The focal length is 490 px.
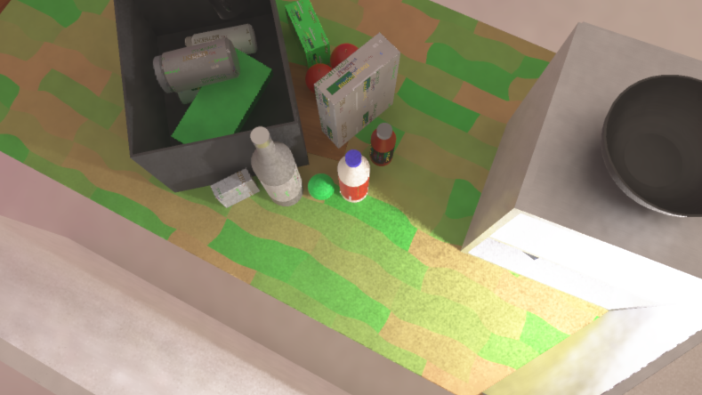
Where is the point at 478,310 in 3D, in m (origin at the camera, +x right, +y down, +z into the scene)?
(0.257, 0.230, 0.995)

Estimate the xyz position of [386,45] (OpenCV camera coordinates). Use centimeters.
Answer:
(6.5, -28.2, 91.9)

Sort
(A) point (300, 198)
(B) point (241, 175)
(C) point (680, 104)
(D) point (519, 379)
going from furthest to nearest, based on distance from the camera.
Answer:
1. (A) point (300, 198)
2. (B) point (241, 175)
3. (D) point (519, 379)
4. (C) point (680, 104)

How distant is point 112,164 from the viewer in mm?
1090

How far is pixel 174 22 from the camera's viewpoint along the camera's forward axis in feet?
3.743

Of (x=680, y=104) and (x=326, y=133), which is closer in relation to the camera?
(x=680, y=104)

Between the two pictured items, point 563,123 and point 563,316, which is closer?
point 563,123

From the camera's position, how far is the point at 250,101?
102.9cm

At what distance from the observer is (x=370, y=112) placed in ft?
3.463

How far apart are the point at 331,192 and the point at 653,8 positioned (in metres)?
1.843

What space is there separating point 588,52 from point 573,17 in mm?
1543

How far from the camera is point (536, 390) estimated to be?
770 millimetres

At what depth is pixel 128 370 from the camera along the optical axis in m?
0.670

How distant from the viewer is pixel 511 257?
101.1 centimetres

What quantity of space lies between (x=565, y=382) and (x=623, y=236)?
0.236 meters

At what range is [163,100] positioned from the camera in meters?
1.114

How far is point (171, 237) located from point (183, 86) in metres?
0.318
